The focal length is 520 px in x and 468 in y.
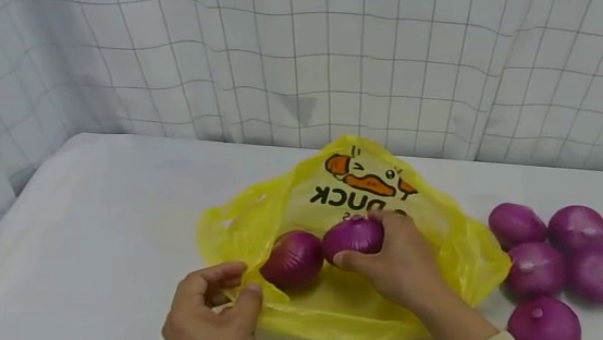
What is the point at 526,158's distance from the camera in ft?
2.536

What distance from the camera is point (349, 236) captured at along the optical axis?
0.554 m

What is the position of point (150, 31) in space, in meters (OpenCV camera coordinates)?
(-0.182, -0.193, 0.712)

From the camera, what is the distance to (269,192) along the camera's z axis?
553mm

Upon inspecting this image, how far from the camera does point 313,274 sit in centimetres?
58.5

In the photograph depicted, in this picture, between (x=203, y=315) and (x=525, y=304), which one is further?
(x=525, y=304)

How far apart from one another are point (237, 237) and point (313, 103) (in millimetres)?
299

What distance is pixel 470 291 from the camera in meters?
0.488

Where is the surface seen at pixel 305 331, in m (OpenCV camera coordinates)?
(0.005, 0.158, 0.474)

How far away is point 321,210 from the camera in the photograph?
676mm

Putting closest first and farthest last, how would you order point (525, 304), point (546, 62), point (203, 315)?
point (203, 315) < point (525, 304) < point (546, 62)

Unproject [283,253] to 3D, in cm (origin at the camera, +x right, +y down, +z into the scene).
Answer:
(-1.7, 9.7, 57.3)

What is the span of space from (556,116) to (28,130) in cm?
70.1

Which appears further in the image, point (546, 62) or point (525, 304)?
point (546, 62)

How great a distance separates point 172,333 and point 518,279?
35.4 centimetres

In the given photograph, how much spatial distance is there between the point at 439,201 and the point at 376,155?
4.10 inches

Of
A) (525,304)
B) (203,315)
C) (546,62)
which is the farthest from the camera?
(546,62)

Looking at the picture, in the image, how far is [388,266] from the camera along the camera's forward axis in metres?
0.469

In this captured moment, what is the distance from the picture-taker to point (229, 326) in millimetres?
426

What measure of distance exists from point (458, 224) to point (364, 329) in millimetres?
150

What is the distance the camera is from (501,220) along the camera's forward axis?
0.610m

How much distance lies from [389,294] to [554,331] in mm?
182
